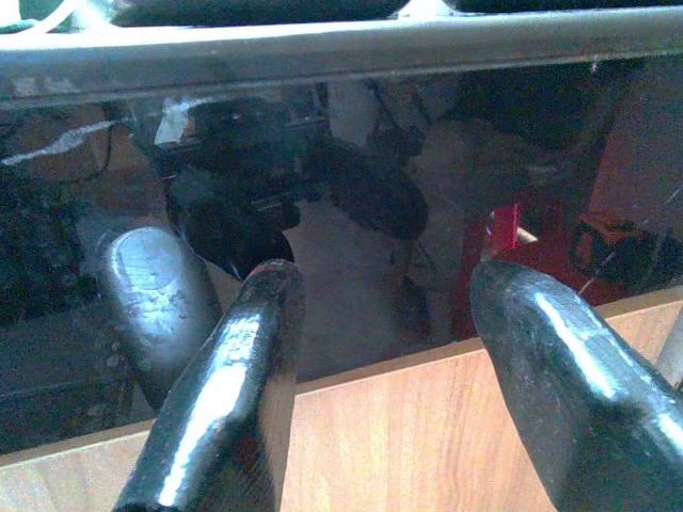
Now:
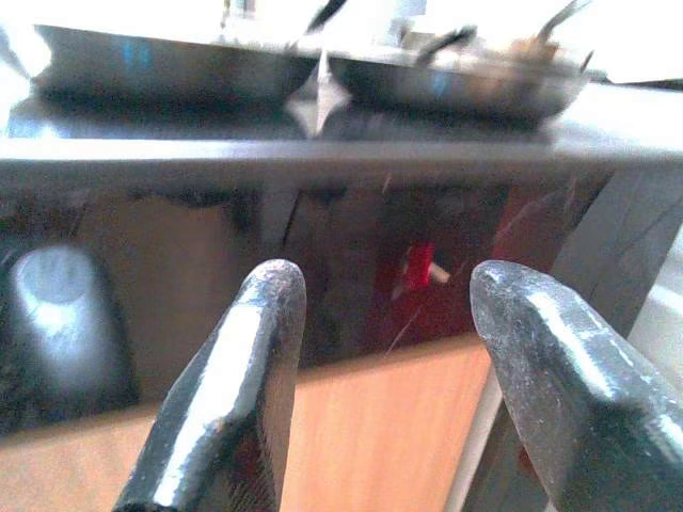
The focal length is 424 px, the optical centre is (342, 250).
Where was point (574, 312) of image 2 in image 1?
on the gripper
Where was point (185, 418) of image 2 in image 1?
on the gripper
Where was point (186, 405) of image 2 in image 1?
on the gripper
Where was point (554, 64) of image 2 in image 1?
out of view
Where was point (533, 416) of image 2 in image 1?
on the gripper
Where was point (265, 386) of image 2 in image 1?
on the gripper
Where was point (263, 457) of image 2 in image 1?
on the gripper
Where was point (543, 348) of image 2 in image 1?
on the gripper
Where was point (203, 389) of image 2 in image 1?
on the gripper
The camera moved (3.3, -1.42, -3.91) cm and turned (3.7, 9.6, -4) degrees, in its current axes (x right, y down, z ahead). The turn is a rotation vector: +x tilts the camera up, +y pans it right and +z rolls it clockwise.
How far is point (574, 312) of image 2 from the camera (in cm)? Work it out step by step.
Same point in image 1: it moves with the camera, so can't triangulate
Estimated depth: about 6.6 cm
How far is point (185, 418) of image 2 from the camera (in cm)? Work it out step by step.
Same point in image 1: it moves with the camera, so can't triangulate
Estimated depth: about 5.4 cm
